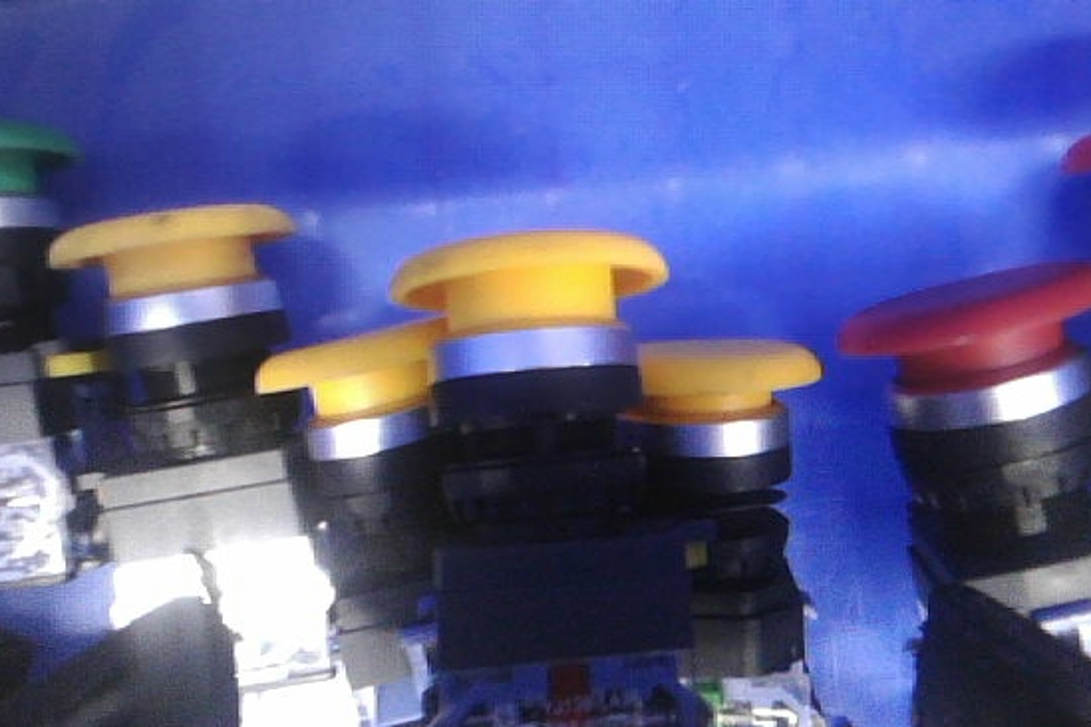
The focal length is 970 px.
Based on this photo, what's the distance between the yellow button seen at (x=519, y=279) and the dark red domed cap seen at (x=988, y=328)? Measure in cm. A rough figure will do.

Straight line: 6 cm.

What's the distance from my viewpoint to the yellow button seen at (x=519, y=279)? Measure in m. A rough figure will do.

The camera is 0.12 m from the yellow button seen at (x=519, y=279).

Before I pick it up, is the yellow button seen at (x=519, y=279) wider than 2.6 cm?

No

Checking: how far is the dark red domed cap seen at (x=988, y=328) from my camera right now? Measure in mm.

131 mm or so.

